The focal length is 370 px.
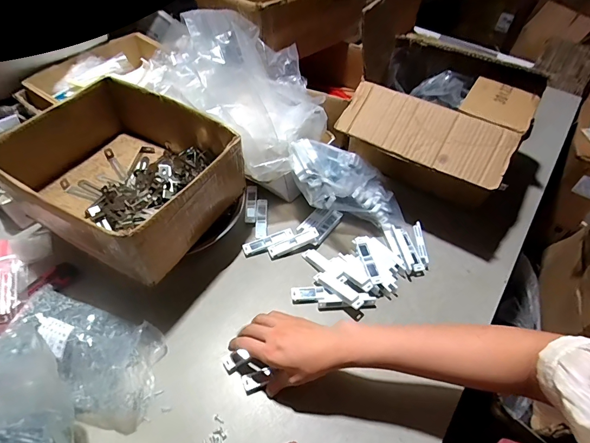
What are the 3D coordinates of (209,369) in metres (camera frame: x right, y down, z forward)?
(-0.124, 0.215, 0.527)

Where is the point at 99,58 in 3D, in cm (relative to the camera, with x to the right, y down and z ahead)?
(-44.6, -37.2, 84.4)

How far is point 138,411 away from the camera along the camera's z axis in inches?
19.29

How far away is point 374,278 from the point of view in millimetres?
599

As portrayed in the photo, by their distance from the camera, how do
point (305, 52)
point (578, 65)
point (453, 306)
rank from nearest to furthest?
point (453, 306) → point (305, 52) → point (578, 65)

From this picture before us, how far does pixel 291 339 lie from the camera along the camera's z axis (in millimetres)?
469

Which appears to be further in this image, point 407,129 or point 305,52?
point 305,52

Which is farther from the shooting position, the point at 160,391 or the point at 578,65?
the point at 578,65

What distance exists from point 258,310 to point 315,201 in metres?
0.208

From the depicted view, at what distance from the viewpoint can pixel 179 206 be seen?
49.6 centimetres

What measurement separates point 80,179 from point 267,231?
1.113 feet

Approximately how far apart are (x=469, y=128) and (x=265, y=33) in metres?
0.422

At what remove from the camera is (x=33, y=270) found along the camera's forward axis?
0.620 metres

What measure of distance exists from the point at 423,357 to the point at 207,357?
0.305 m

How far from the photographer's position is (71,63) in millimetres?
812

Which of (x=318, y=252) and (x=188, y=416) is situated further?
(x=318, y=252)

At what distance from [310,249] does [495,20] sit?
1.953 m

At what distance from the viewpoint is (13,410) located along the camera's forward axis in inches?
17.36

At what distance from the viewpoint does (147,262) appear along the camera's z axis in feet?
1.630

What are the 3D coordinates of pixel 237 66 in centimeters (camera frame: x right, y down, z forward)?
(-9.9, -26.5, 63.2)

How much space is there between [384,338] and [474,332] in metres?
0.102

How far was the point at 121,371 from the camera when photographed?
518 millimetres

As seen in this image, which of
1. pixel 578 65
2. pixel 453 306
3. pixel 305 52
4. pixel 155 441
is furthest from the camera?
pixel 578 65
